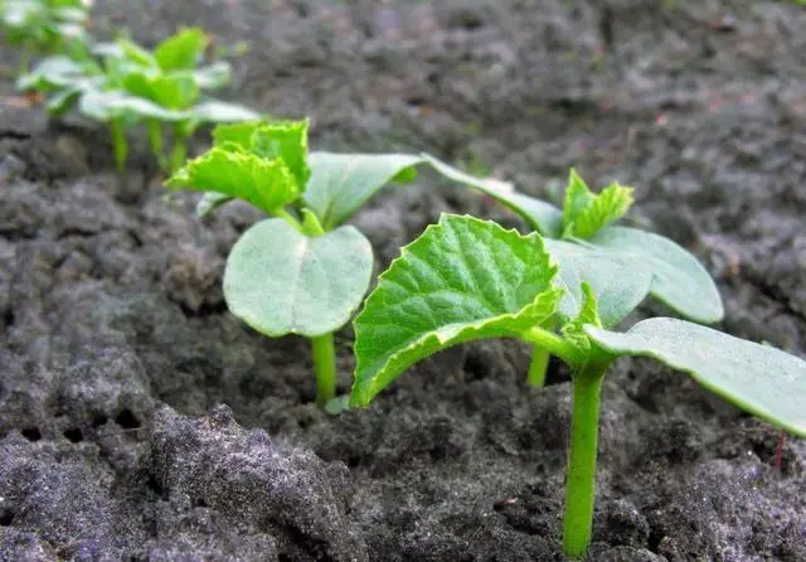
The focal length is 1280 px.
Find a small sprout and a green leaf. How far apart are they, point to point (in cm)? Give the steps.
Small sprout: at (608, 247), depth ≈ 34.8 cm
Green leaf: at (450, 298), depth ≈ 27.9 cm
Difference in the image plane ≈ 4.7 cm
Depth difference = 34.8 - 27.9 = 6.9 cm
Total distance = sqrt(difference in the image plane^2 + depth difference^2) = sqrt(4.7^2 + 6.9^2) = 8.3 cm
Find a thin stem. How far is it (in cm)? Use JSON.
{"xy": [324, 368], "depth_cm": 35.4}
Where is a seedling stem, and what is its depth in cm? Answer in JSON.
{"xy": [583, 458], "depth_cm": 28.8}
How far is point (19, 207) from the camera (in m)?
0.432
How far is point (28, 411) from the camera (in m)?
0.337
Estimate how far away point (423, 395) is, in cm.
36.2
